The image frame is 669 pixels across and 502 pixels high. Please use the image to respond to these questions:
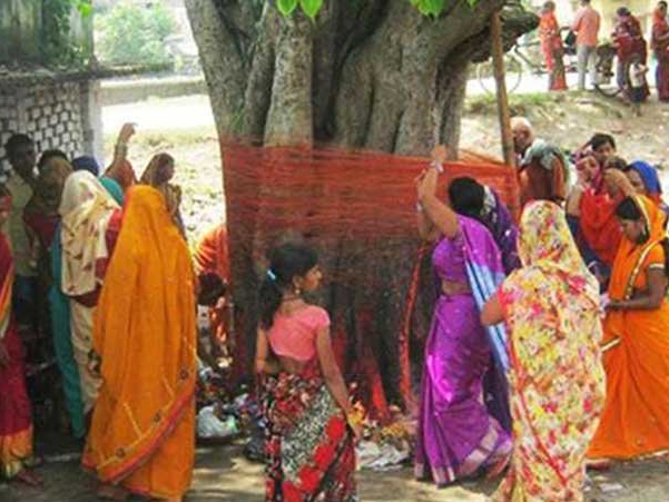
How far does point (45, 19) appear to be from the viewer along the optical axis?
10174 millimetres

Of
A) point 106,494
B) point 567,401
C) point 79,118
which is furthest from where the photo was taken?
point 79,118

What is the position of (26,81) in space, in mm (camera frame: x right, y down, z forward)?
(-1891, -1038, 7659)

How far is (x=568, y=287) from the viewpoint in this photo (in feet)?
17.5

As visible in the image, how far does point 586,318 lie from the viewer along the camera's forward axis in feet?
17.6

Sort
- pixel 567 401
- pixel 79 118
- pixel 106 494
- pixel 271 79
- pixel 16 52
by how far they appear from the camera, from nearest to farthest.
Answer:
pixel 567 401 < pixel 106 494 < pixel 271 79 < pixel 16 52 < pixel 79 118

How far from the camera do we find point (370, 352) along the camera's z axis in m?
7.38

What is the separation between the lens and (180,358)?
634 cm

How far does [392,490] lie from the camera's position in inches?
253

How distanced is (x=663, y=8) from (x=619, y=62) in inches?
51.8

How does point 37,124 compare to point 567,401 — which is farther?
point 37,124

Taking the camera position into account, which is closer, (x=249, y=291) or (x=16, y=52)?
(x=249, y=291)

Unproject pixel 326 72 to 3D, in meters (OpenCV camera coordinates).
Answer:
(-0.05, -1.08, 7.59)

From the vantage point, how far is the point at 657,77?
2007 centimetres

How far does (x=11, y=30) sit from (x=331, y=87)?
9.85ft

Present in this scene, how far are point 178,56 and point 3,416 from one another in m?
26.0

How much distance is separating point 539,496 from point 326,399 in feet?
3.47

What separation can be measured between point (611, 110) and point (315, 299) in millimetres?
12724

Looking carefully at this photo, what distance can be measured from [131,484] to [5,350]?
0.99m

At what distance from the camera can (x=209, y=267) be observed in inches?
331

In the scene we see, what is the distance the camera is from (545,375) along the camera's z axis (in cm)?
539

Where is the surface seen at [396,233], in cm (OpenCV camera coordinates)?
(36, -10, 725)

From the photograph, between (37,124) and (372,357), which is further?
(37,124)
